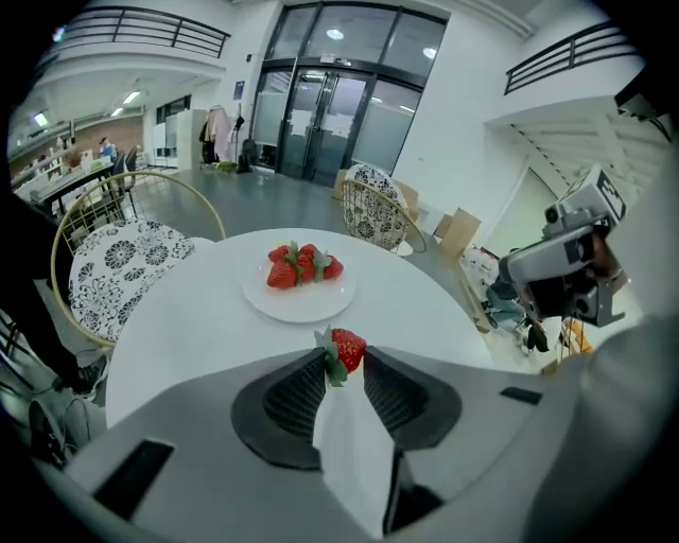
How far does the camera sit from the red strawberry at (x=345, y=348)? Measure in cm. 10.3 cm
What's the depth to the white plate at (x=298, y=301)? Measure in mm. 177 mm
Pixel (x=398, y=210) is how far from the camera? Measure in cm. 54.1 cm
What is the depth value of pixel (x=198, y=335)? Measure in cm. 11.6 cm
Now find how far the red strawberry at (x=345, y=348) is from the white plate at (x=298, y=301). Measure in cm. 9.2 cm
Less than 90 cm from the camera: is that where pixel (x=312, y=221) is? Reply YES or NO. NO
